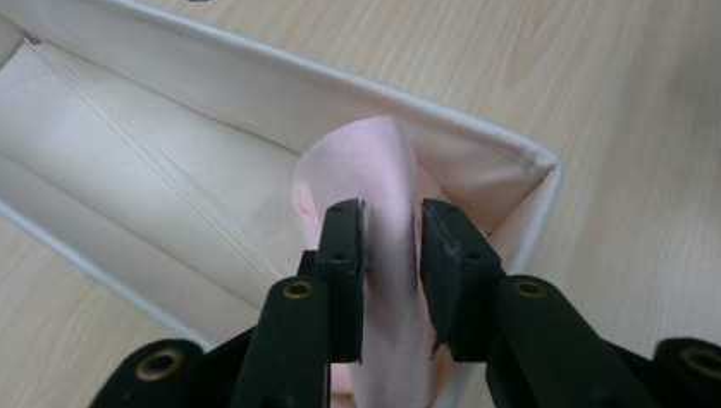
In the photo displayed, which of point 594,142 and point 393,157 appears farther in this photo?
point 594,142

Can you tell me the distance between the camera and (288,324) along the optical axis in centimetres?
6.1

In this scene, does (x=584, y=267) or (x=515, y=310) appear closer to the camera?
(x=515, y=310)

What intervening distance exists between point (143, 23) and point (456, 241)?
178 mm

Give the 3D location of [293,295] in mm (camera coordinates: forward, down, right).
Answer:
(68, 17, -12)

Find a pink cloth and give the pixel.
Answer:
[375, 178]

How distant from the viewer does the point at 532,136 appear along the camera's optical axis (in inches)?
8.91

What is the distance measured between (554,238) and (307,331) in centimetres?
18.5

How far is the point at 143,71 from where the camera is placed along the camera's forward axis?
0.771 ft

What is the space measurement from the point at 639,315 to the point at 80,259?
24.5cm

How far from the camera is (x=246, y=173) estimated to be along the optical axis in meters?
0.23

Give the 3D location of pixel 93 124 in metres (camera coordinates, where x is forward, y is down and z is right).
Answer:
(0.257, -0.055, -0.185)

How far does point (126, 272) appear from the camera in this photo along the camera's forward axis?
0.14 meters

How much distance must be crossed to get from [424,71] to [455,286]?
0.21m

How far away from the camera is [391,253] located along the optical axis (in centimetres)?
10.0

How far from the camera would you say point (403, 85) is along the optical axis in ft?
0.82

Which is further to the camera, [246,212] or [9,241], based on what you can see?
[9,241]

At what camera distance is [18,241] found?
0.830 feet
